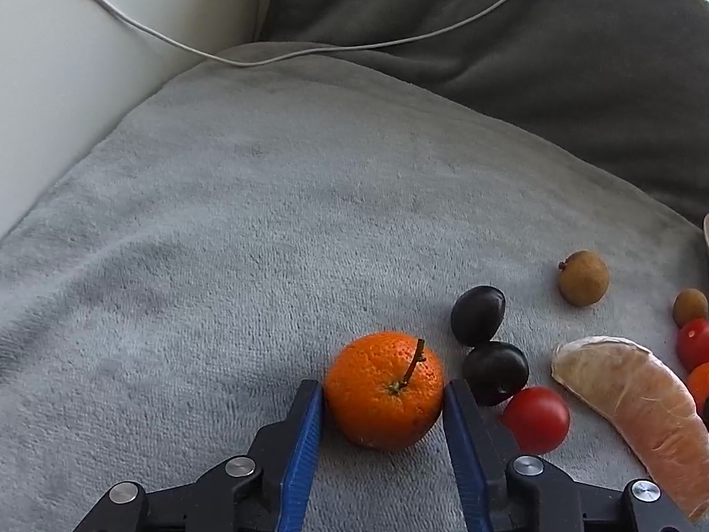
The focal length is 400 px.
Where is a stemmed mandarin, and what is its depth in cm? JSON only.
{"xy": [385, 389], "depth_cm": 10.8}
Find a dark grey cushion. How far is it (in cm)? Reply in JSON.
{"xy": [522, 51], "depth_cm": 26.8}
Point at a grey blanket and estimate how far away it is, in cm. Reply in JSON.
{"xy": [197, 278], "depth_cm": 13.7}
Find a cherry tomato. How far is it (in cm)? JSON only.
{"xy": [534, 418], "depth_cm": 12.4}
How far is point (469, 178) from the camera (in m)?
0.22
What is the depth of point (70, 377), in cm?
9.9
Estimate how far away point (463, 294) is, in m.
0.15
